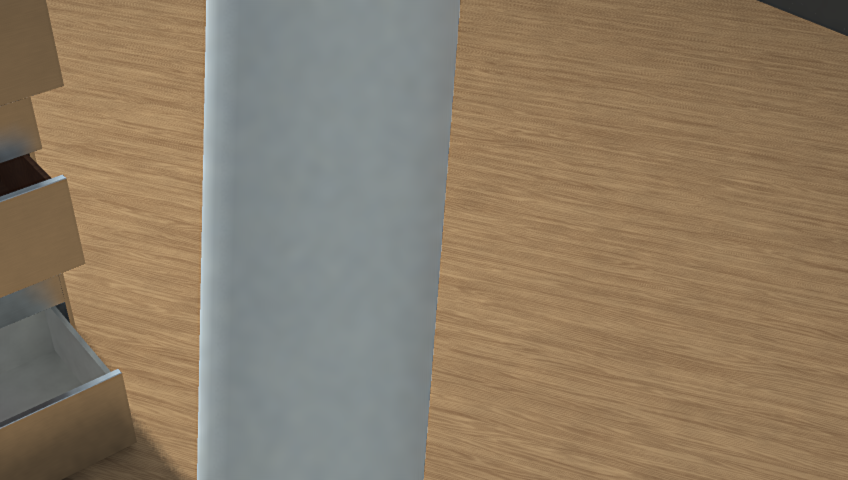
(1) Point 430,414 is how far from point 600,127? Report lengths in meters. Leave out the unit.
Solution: 0.98
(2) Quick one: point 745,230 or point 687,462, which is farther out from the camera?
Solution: point 745,230
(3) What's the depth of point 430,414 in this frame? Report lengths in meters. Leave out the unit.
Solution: 1.84
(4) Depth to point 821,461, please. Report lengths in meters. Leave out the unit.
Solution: 1.74
